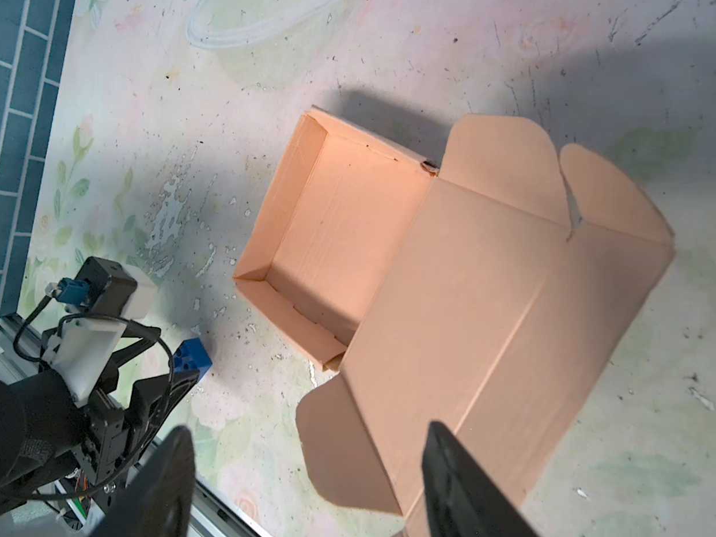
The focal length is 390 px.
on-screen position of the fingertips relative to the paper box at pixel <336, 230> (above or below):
below
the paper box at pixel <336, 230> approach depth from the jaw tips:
23 centimeters
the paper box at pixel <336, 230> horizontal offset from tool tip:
3 centimeters to the right
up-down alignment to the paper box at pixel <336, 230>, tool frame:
7 centimeters down
